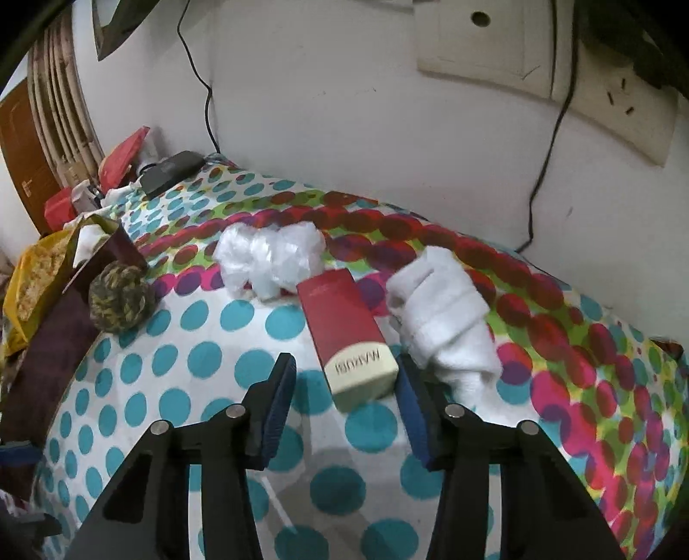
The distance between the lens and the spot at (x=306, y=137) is 8.5 in.
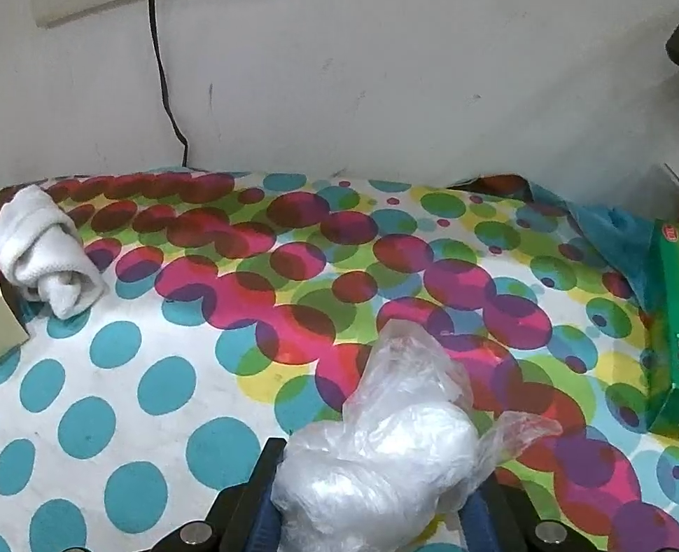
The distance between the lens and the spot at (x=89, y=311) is 6.6 in.
